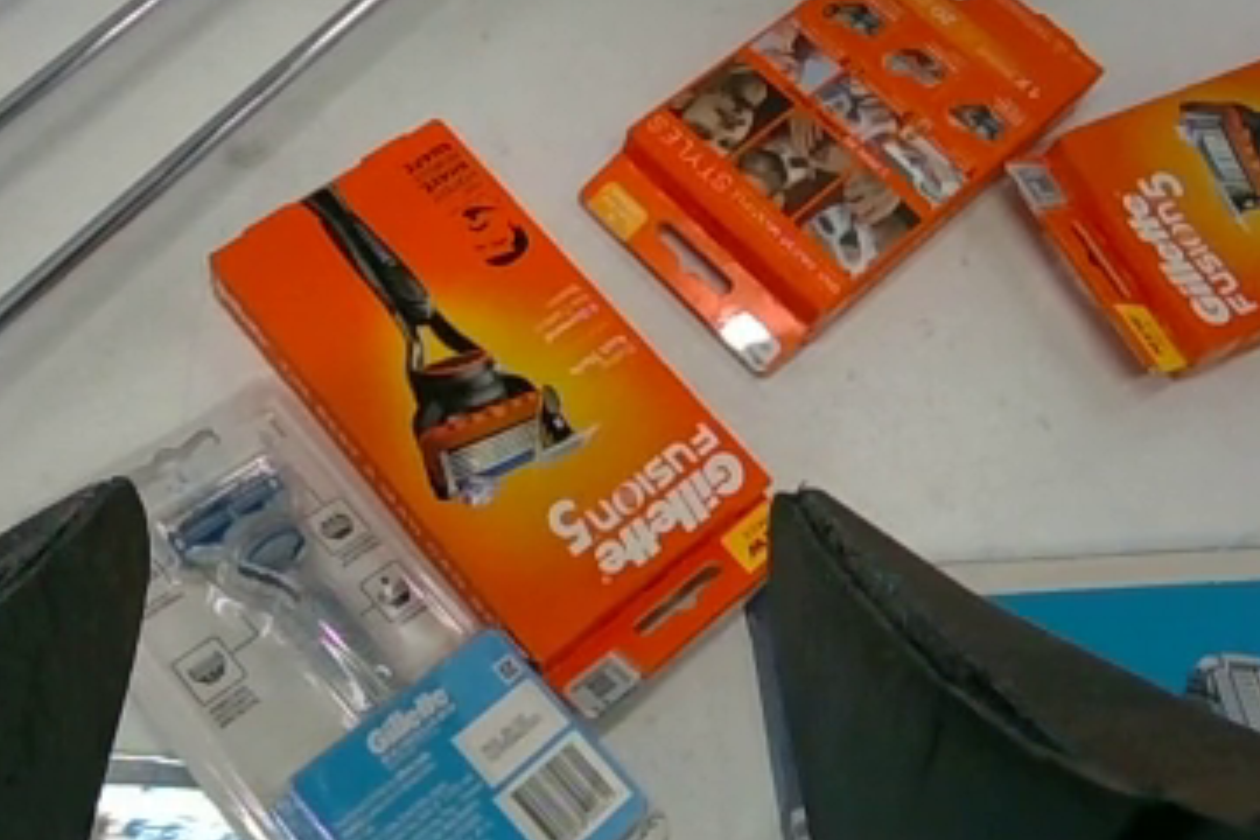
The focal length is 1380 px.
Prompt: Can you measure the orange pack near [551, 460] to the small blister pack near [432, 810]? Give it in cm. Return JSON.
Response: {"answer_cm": 11.6}

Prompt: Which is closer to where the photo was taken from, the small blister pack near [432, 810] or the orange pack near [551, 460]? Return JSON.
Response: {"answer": "small blister pack"}

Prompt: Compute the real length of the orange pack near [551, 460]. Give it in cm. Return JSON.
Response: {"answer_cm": 19.3}

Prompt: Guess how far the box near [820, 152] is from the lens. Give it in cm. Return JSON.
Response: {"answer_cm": 50.2}

